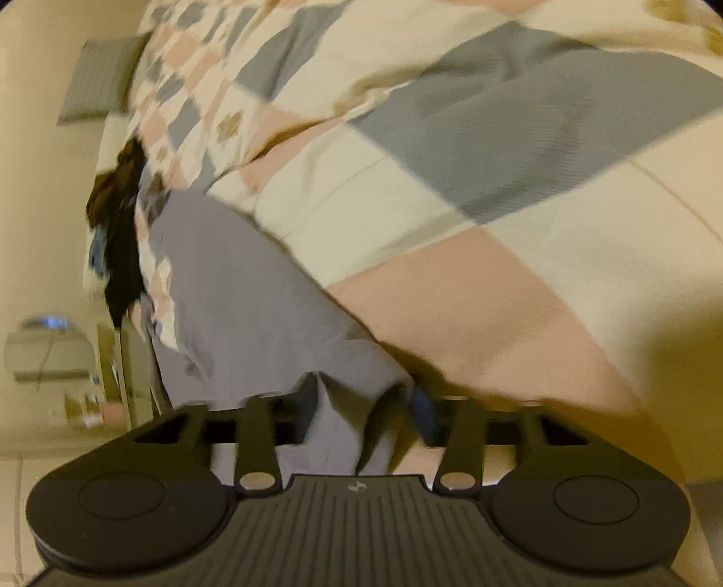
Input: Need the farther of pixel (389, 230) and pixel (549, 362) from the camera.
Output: pixel (389, 230)
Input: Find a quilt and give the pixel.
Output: (475, 190)
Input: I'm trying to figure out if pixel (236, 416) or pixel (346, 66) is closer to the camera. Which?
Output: pixel (236, 416)
